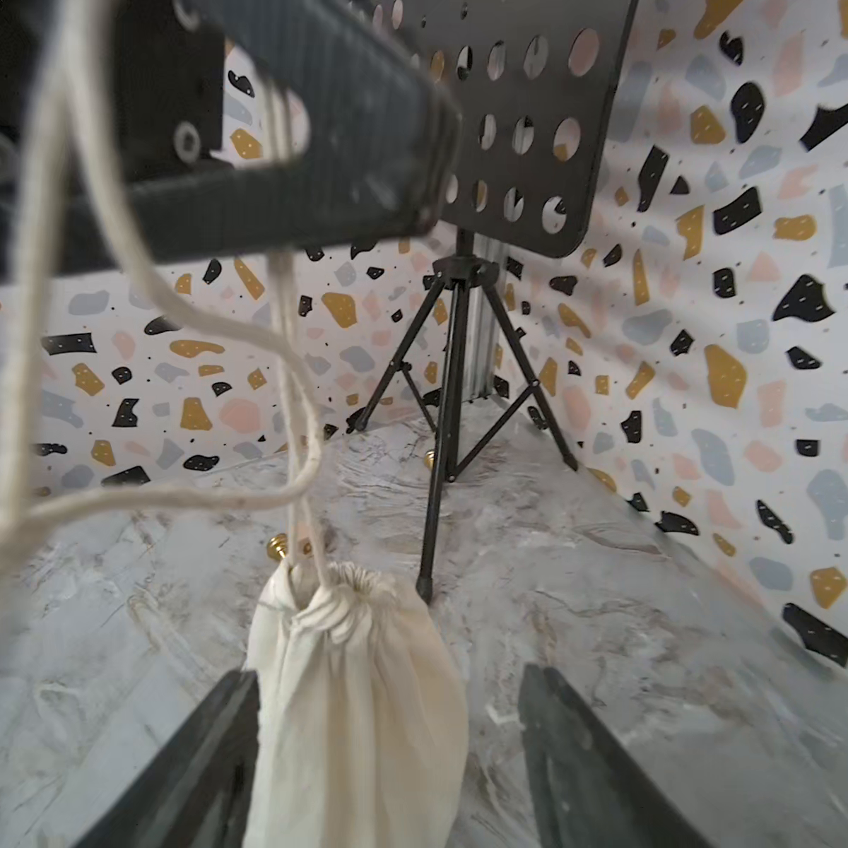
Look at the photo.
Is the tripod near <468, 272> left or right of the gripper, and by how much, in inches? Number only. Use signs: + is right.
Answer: +2.8
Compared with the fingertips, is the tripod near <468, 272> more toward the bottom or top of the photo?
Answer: top
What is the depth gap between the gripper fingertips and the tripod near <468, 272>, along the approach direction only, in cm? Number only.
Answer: 43.2
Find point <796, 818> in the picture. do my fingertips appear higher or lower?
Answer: higher
